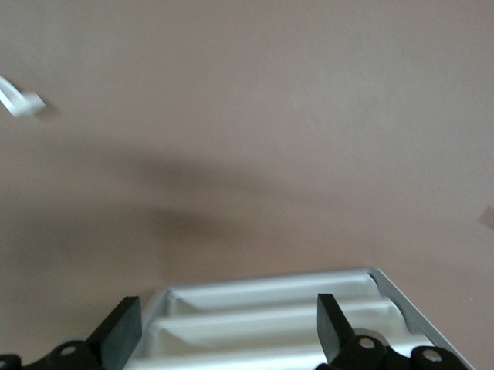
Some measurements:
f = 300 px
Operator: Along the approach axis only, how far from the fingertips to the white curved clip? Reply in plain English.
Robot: The forward offset of the white curved clip from the gripper's fingertips along the gripper's axis is 0.180 m.
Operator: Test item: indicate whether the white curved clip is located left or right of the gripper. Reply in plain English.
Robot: In the photo, the white curved clip is found to the left of the gripper.
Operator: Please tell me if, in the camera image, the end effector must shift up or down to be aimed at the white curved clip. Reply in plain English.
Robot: In image space, the end effector points at the white curved clip after moving up.
